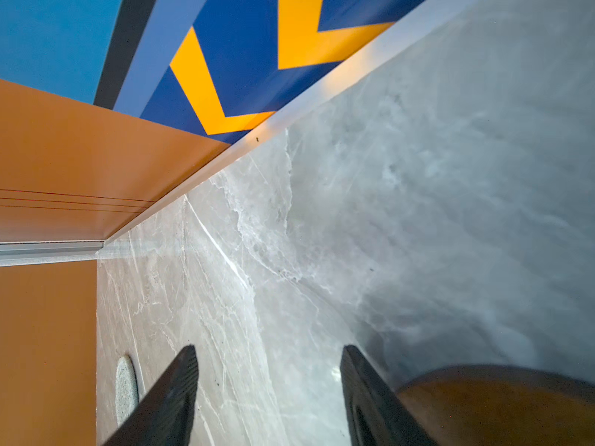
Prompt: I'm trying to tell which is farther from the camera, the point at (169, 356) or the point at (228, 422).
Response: The point at (169, 356).

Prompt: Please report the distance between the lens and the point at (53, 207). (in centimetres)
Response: 30.9 cm.

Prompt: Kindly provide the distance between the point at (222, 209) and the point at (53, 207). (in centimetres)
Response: 30.5 cm.

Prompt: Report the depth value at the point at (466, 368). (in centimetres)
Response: 8.3 cm.

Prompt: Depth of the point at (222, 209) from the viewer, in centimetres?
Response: 18.0 cm.

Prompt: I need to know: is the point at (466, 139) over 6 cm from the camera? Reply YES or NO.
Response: YES.

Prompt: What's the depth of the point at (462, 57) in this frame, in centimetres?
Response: 8.4 cm.

